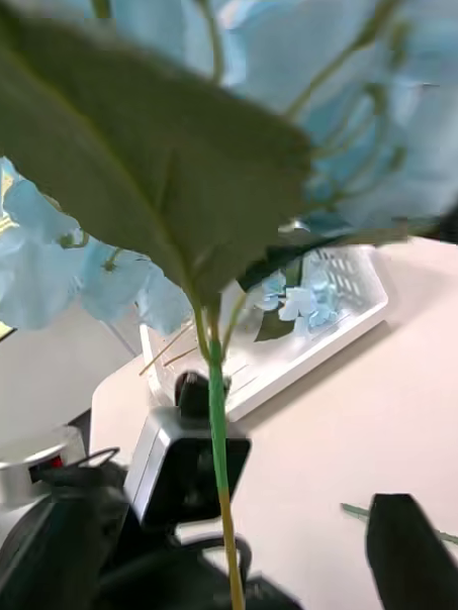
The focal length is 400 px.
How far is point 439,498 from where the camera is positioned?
0.36 m

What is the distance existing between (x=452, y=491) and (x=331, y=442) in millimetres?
138

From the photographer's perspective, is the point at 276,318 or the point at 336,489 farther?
the point at 276,318

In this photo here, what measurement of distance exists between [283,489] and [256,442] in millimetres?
87

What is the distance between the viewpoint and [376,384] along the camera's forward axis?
0.50 meters

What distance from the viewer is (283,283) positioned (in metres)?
0.65

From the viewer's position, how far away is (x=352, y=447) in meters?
0.45

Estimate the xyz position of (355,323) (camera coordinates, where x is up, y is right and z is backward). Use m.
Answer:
(-0.026, 0.178, -0.561)

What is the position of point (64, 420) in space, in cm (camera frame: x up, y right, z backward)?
(-74.5, -106.0, -252.4)

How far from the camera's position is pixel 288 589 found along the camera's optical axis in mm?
359

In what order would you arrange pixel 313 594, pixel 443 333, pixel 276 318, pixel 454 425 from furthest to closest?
pixel 276 318 > pixel 443 333 > pixel 454 425 > pixel 313 594

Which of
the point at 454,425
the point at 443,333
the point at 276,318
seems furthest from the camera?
the point at 276,318

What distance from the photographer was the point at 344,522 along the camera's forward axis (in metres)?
0.38

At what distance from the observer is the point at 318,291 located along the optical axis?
617 millimetres

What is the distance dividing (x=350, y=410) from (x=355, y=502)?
0.12 meters

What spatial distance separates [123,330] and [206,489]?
2.25 metres

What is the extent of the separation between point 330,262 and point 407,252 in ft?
0.49

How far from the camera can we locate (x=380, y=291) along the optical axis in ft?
1.86

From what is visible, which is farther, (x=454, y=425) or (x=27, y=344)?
(x=27, y=344)

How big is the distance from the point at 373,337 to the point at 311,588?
1.104ft

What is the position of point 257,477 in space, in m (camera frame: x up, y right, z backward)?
(-0.211, 0.035, -0.481)

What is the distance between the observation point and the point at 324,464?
449mm
